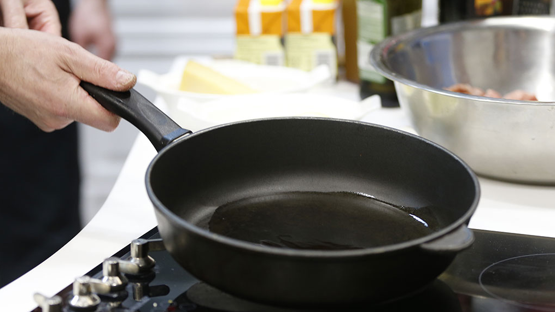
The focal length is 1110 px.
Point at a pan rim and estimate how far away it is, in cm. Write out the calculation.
Position in the image: (310, 252)
Opposite edges: (150, 200), (475, 207)
Apparent size = sqrt((475 - 150)^2 + (207 - 200)^2) = 325 px
True size: about 26.1 cm
Depth = focal length * true size / apparent size = 1110 * 26.1 / 325 = 89.1 cm
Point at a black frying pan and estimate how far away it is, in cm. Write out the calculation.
Position in the image: (304, 204)
Opposite edges: (147, 177), (472, 236)
Apparent size = sqrt((472 - 147)^2 + (236 - 177)^2) = 330 px
True size: about 31.3 cm
Depth = focal length * true size / apparent size = 1110 * 31.3 / 330 = 105.3 cm
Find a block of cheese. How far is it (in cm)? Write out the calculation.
Position in the image: (210, 81)
Opposite edges: (182, 74), (256, 92)
Apparent size = sqrt((256 - 182)^2 + (92 - 74)^2) = 76 px
True size: about 9.2 cm
Depth = focal length * true size / apparent size = 1110 * 9.2 / 76 = 134.4 cm
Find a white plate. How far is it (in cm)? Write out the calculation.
Position in the image: (270, 109)
Opposite edges: (179, 112), (380, 102)
Apparent size = sqrt((380 - 179)^2 + (112 - 102)^2) = 201 px
True size: about 23.1 cm
Depth = focal length * true size / apparent size = 1110 * 23.1 / 201 = 127.6 cm
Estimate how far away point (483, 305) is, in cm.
96.3
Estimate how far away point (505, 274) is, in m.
1.010
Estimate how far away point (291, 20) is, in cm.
156.7
